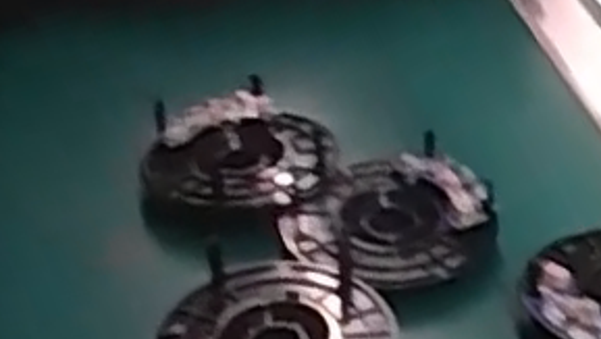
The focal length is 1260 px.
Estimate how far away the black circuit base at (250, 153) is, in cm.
66.6
